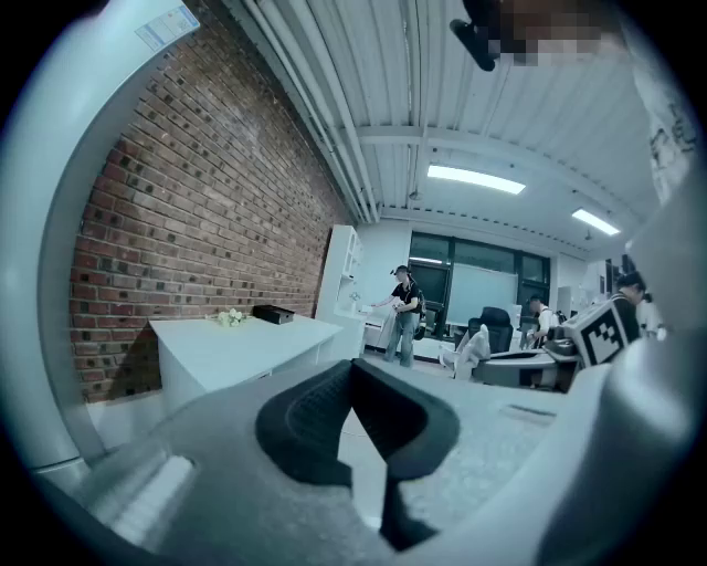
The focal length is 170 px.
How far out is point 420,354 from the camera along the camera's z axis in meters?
2.792

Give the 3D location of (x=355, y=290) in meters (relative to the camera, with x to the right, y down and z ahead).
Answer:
(0.045, 0.201, 2.955)

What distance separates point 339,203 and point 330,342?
194.8 centimetres

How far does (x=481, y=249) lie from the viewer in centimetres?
314.9

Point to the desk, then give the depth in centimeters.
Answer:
[239,331], 80.0 centimeters

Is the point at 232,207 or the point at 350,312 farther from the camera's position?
the point at 350,312

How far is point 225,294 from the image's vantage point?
0.925 metres

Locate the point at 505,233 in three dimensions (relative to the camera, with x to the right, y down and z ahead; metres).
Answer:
(3.095, -0.915, 2.637)

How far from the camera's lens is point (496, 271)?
301.6 cm

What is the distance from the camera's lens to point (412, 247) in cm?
349.4

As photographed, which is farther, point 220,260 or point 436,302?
point 436,302

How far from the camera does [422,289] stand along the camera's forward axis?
3.363m

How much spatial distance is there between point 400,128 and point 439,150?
0.584m

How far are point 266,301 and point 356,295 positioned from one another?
142.1 centimetres

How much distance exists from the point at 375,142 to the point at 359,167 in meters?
0.349

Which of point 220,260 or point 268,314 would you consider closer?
point 220,260

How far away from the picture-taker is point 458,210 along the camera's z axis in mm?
2755

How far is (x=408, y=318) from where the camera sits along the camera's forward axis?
2.186m
